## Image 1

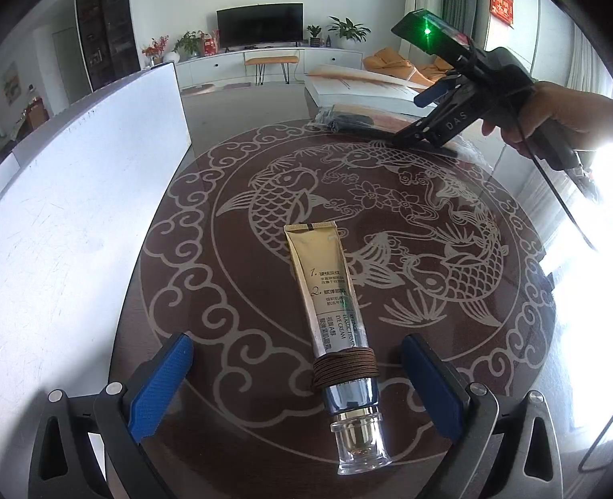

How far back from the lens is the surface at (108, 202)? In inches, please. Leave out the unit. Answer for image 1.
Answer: 4.5
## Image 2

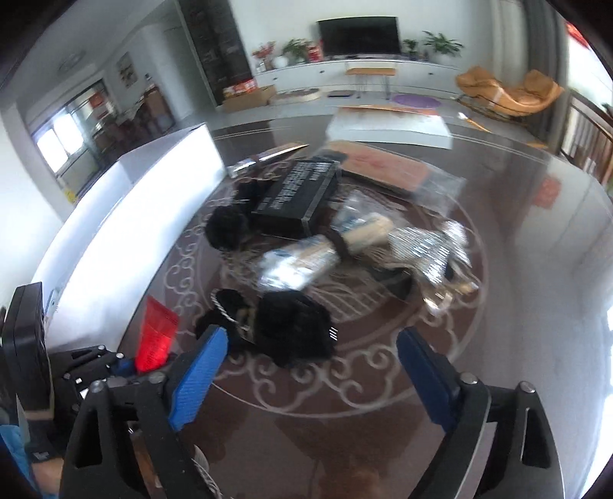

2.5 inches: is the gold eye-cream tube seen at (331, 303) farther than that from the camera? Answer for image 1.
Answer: yep
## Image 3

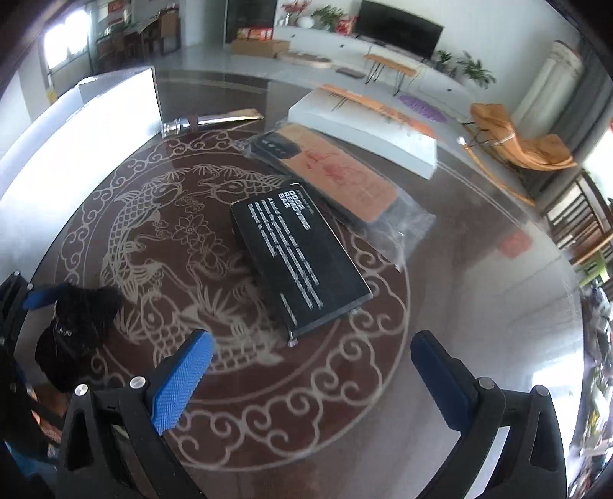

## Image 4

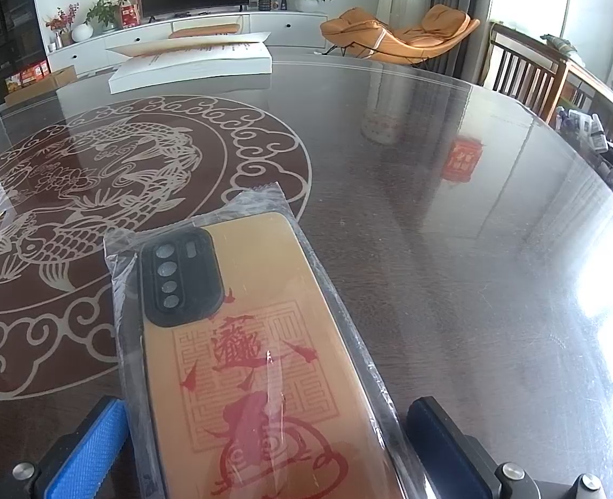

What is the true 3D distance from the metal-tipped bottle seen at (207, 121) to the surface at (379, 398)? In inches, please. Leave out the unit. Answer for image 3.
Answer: 13.7
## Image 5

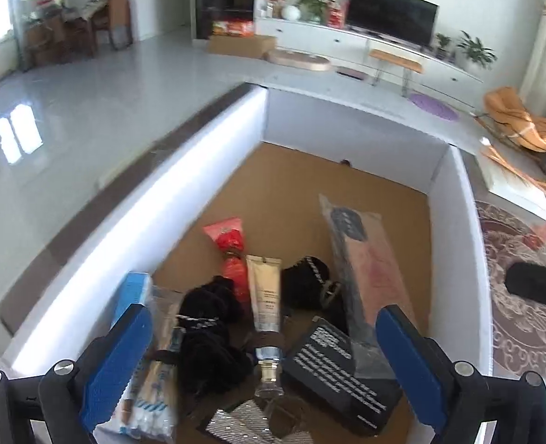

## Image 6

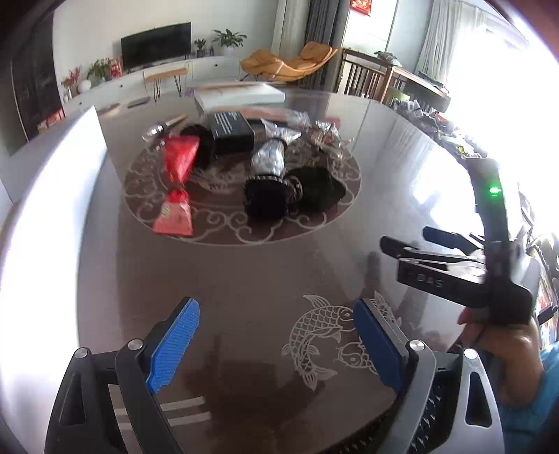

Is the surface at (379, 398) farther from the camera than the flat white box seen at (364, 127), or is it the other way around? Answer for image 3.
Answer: flat white box seen at (364, 127)
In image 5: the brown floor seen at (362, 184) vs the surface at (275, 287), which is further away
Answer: brown floor seen at (362, 184)
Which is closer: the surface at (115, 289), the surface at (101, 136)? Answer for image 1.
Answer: surface at (101, 136)
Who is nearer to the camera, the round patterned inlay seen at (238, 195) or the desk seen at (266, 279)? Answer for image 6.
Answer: desk
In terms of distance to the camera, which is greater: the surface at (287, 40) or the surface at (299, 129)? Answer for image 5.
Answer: surface at (287, 40)
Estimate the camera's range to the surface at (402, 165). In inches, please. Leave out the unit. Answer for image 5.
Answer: 16.2
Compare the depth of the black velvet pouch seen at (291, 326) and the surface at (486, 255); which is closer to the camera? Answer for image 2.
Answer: black velvet pouch seen at (291, 326)
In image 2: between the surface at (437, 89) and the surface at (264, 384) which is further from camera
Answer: surface at (437, 89)
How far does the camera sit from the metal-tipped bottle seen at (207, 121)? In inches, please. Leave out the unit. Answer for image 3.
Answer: 9.5
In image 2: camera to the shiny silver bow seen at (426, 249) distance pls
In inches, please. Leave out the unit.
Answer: 5.5
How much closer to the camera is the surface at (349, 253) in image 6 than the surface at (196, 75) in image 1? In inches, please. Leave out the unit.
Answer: 73.9
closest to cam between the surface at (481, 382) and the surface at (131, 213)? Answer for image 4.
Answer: surface at (481, 382)
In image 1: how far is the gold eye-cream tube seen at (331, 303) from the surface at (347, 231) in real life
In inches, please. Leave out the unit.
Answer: 2.7
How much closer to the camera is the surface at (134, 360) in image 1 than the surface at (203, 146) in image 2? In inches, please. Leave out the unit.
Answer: 7.9
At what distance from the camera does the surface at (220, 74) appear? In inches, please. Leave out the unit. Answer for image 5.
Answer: 94.4
